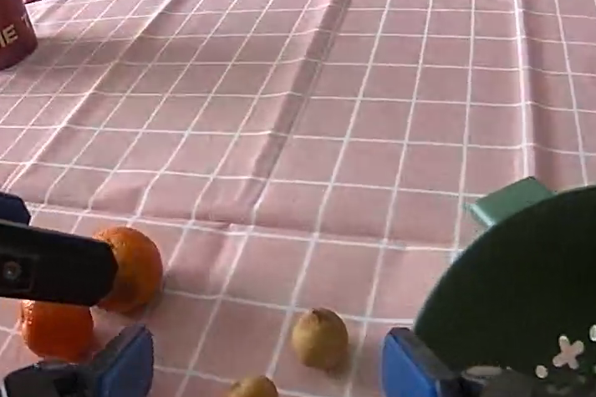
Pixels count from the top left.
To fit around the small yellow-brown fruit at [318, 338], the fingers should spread 1 in.
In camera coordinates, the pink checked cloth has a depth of 16 in.
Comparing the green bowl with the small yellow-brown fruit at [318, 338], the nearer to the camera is the green bowl.
